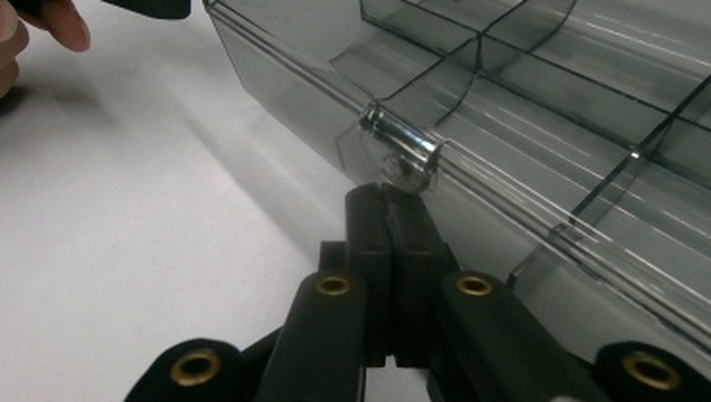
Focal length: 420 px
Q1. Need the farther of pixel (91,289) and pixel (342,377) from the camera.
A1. Pixel (91,289).

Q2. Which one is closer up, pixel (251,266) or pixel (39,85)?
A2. Pixel (251,266).

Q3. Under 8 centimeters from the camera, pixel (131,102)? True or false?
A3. False.

